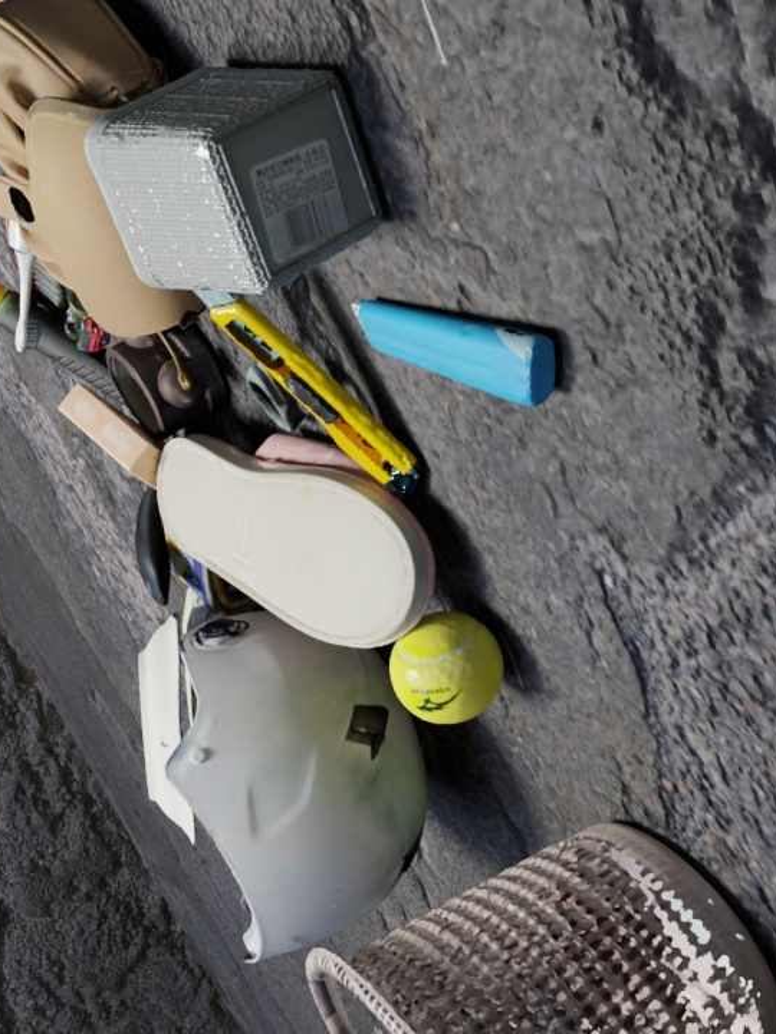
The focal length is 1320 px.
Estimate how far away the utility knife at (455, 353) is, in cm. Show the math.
Edge pixels: (361, 328), (556, 369)
True size across the view ≈ 9.4 cm
Size in pixels = √((556 - 361)² + (369 - 328)²) = 199 px
Depth = focal length × true size / size in pixels = 1320 × 9.4 / 199 = 62.4 cm
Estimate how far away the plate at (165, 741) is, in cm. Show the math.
Edge pixels: (171, 617), (189, 841)
True size across the view ≈ 16.9 cm
Size in pixels = √((189 - 171)² + (841 - 617)²) = 225 px
Depth = focal length × true size / size in pixels = 1320 × 16.9 / 225 = 99.1 cm
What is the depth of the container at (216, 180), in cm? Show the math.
Edge pixels: (116, 231), (355, 129)
True size across the view ≈ 12.4 cm
Size in pixels = √((355 - 116)² + (231 - 129)²) = 260 px
Depth = focal length × true size / size in pixels = 1320 × 12.4 / 260 = 63.0 cm
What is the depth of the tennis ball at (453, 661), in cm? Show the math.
Edge pixels: (387, 666), (504, 666)
True size across the view ≈ 6.8 cm
Size in pixels = 504 - 387 = 117 px
Depth = focal length × true size / size in pixels = 1320 × 6.8 / 117 = 76.7 cm
